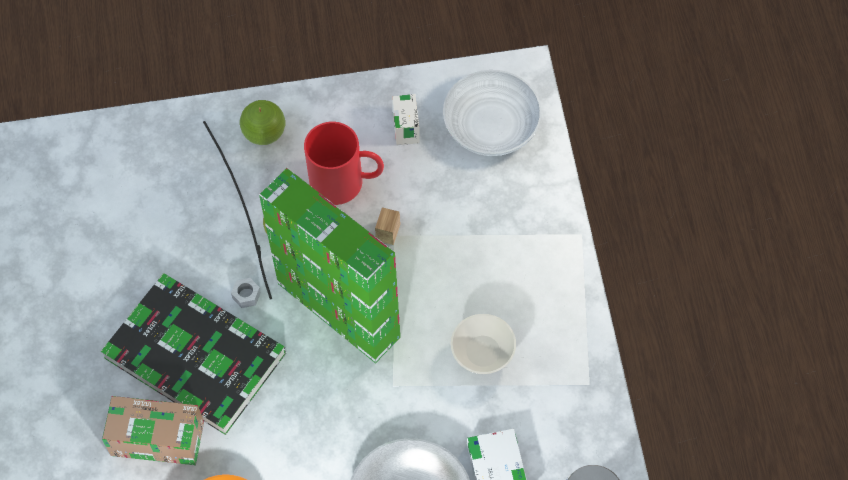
**I need to know which is nearer the camera, the surface at (727, 295) or the block located at (387, 225).**
The block located at (387, 225)

**The bowl located at (492, 112) — depth?**
269 centimeters

**How much distance separates the camera from the box located at (332, 264)?**
230 centimeters

**Looking at this photo, what's the depth of the surface at (513, 413)?**
246 centimeters

**Quick one: depth of the surface at (375, 62)?**
354 centimeters

**What's the camera's distance to the surface at (526, 85)?**
267 centimeters

**How far back from the lens is the surface at (420, 465)?**
241 centimeters

**What depth does the camera see the surface at (405, 446) at?**
241 centimeters

